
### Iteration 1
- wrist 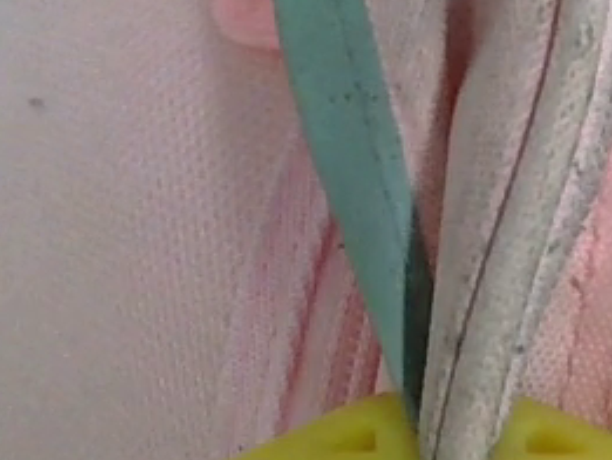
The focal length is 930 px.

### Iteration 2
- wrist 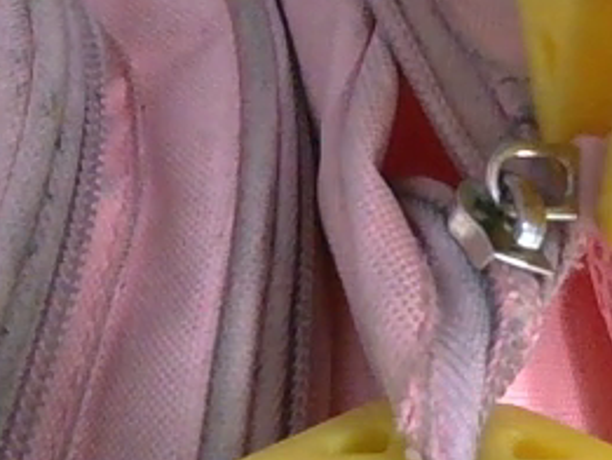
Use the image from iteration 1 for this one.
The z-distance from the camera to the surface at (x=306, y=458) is 0.081 metres.
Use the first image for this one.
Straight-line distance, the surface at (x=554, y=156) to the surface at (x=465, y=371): 0.020 metres.
